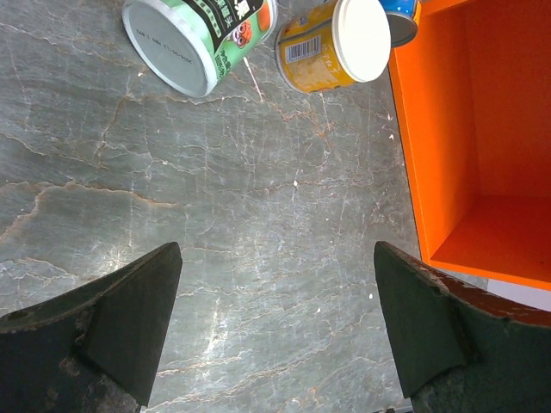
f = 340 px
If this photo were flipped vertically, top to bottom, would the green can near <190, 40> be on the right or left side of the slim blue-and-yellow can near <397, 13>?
left
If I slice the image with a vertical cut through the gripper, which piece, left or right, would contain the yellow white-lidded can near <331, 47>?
right
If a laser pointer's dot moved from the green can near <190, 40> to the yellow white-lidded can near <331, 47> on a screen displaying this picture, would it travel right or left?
right
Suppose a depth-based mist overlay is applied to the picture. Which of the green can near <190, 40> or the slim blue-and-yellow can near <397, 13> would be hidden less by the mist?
the green can
